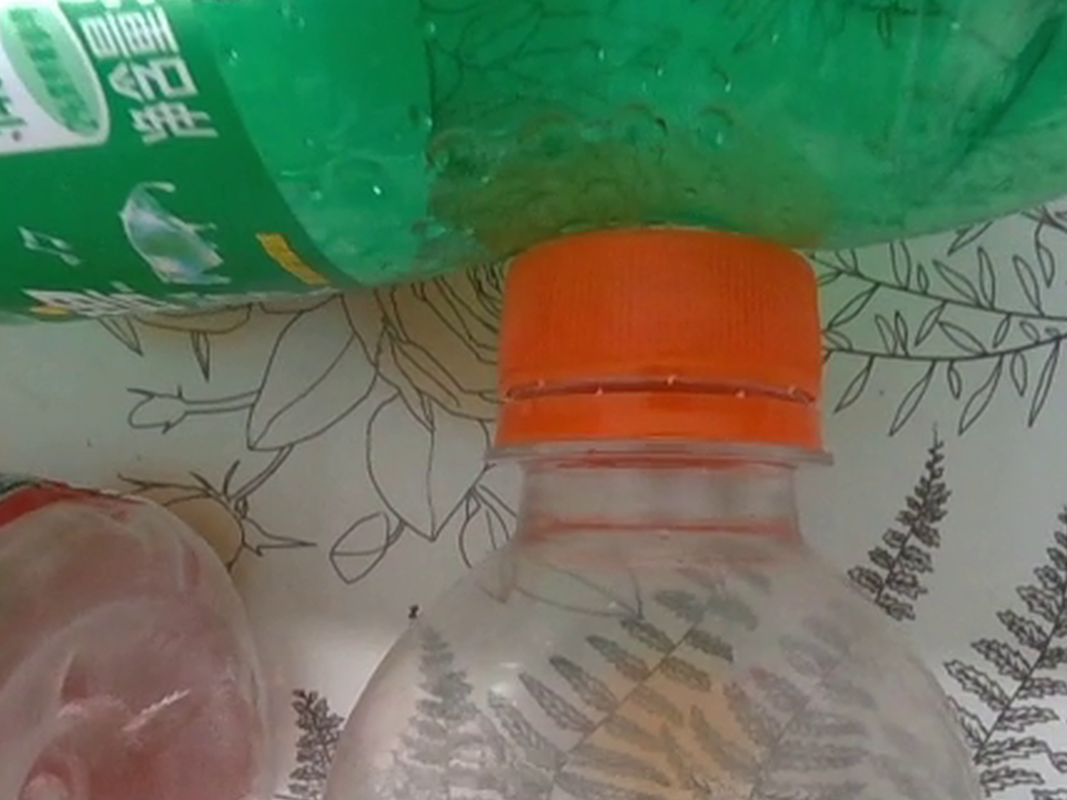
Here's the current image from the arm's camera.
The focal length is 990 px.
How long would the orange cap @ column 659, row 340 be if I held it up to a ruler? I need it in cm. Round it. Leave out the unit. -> 3
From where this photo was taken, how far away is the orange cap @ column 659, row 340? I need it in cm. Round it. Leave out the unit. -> 8
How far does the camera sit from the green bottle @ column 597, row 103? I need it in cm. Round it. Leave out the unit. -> 7
